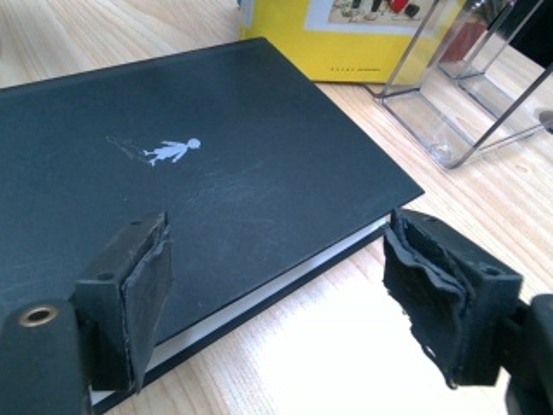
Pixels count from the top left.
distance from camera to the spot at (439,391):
0.178 m.
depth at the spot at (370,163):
0.199 m.
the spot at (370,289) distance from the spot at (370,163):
0.066 m.
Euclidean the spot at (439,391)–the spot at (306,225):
0.099 m.
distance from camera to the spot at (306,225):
0.165 m.
